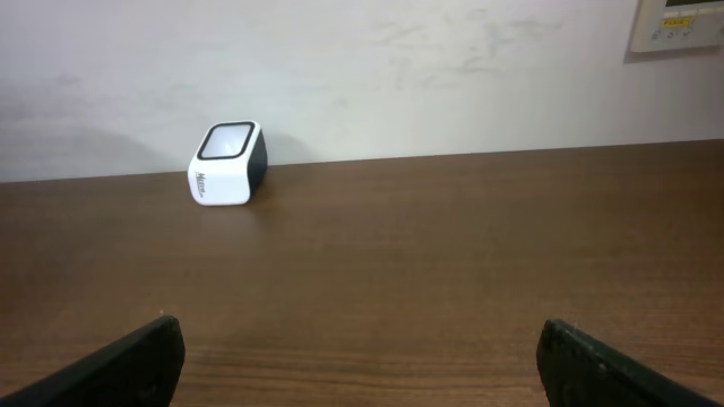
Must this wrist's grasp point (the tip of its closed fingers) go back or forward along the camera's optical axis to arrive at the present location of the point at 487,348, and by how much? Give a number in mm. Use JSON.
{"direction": "forward", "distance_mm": 192}

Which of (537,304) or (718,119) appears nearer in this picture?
(537,304)

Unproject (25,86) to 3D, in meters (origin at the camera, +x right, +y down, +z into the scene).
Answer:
(-0.571, -0.198, 0.624)

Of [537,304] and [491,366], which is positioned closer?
[491,366]

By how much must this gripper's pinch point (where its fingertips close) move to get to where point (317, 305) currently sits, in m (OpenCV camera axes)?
(-0.039, 0.063, 0.250)

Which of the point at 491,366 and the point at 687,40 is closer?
the point at 491,366

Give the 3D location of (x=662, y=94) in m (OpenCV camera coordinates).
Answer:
(0.459, -0.163, 0.550)

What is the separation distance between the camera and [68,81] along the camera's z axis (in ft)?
2.013

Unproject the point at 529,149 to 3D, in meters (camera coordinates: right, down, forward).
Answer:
(0.285, -0.087, 0.608)

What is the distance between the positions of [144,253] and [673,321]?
54.2 cm

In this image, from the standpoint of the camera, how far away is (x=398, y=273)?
0.376 m

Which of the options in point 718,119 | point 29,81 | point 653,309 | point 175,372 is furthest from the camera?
point 29,81

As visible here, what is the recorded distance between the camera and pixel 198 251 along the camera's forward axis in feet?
1.458

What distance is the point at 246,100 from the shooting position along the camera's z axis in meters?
0.607

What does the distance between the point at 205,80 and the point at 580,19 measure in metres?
0.571

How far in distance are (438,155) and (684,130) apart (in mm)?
384

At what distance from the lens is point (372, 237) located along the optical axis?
0.433 m

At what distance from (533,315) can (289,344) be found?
8.21 inches

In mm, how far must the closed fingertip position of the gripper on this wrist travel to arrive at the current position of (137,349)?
50

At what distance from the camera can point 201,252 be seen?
1.448 feet

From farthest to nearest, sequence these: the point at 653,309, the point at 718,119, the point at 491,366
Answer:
the point at 718,119, the point at 653,309, the point at 491,366

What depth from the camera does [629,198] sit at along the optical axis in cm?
45.4

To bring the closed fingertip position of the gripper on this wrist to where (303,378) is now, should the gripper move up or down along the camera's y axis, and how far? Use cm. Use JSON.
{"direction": "down", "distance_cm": 10.0}

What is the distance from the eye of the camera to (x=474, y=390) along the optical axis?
10.16 inches

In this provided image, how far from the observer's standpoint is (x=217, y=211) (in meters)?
0.527

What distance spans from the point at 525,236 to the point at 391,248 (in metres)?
0.149

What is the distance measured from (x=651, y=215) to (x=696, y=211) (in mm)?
51
